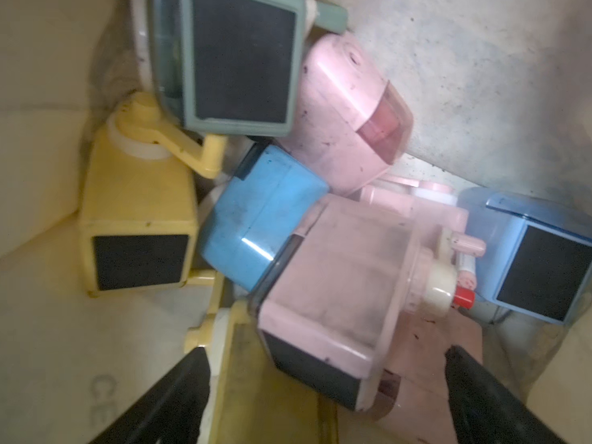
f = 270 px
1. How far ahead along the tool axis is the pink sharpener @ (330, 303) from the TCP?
0.6 inches.
